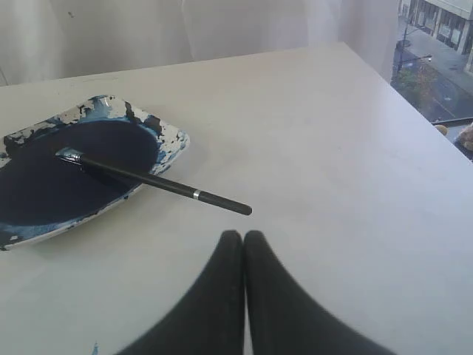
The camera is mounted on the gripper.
Q1. Closer to the TCP: the dish near (171, 139) or the brush near (167, 183)?
A1. brush

